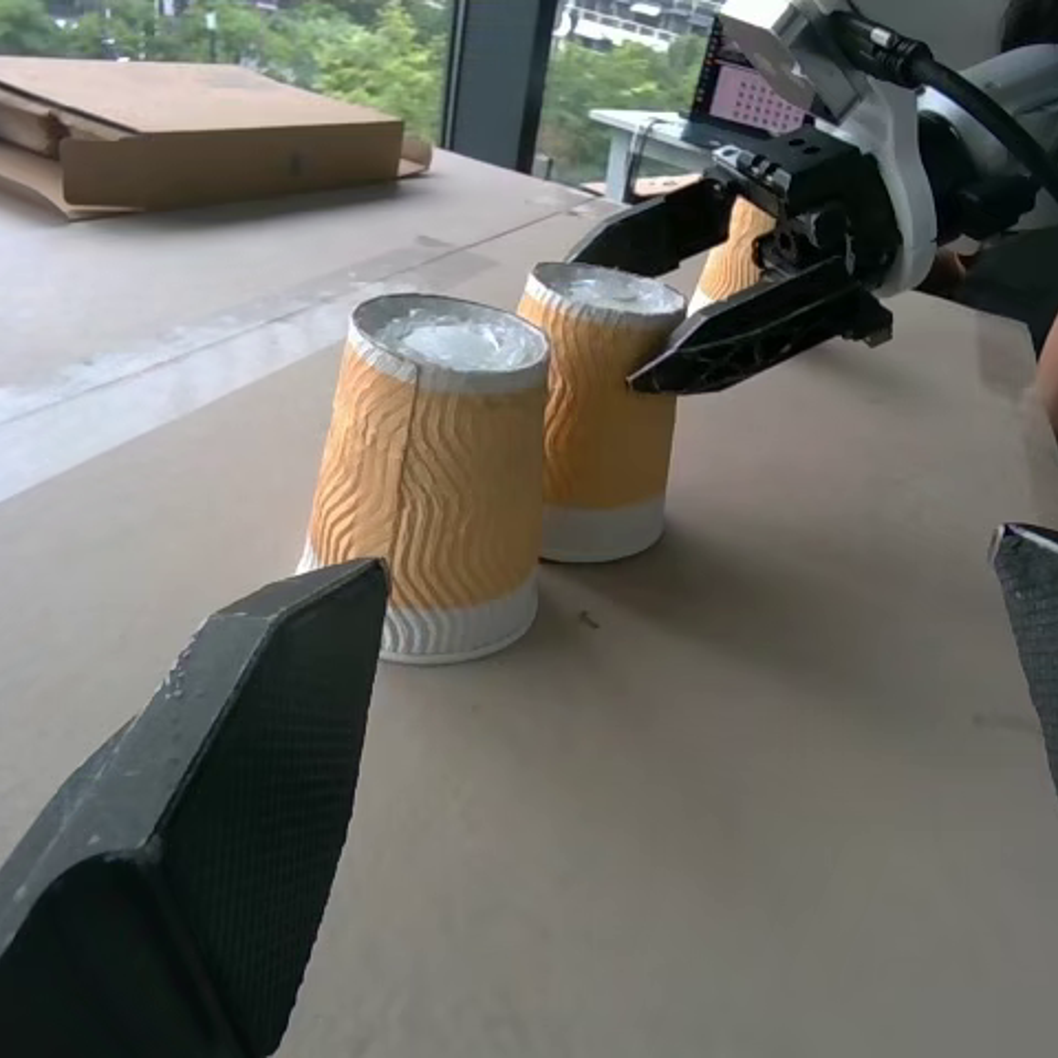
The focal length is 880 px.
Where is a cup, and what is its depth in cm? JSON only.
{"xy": [428, 474], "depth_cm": 20.8}
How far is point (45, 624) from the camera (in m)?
0.21
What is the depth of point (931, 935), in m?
0.19
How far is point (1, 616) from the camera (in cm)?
21.0
